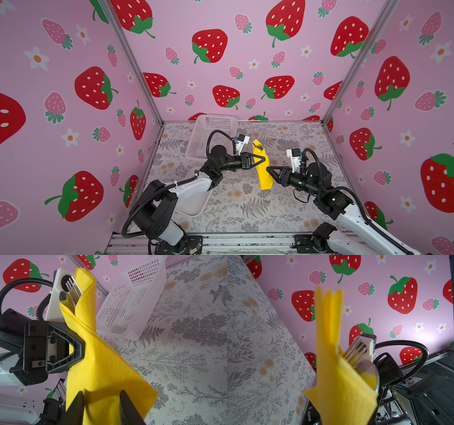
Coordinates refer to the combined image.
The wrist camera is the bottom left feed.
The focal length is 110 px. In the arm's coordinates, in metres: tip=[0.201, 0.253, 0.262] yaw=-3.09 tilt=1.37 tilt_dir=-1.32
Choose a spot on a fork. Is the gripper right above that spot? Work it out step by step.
Fork: pixel (74, 287)
Where the gripper would land: (100, 397)
Offset right in the picture ≈ 0.016 m (measured parallel to the ground, though from here the point appears left of the landing spot)
Offset up in the picture ≈ 0.096 m
Picture right, in the arm's axes = (cos(yaw), sin(yaw)) = (cos(-3.09), sin(-3.09)) = (-0.999, -0.052)
Picture up, in the arm's axes = (-sin(yaw), cos(yaw)) = (0.052, -0.999)
Move = offset right · picture right + offset up · picture up = 0.016 · (-0.999, -0.052) + 0.096 · (0.052, -0.999) = (-0.011, -0.097) m
Target = tip + move = (0.201, 0.253) + (-0.011, -0.097) = (0.190, 0.156) m
Distance to move = √((-0.011)² + (-0.097)²) = 0.098 m
Lined up (within 0.02 m)? 0.098 ≥ 0.02, so no
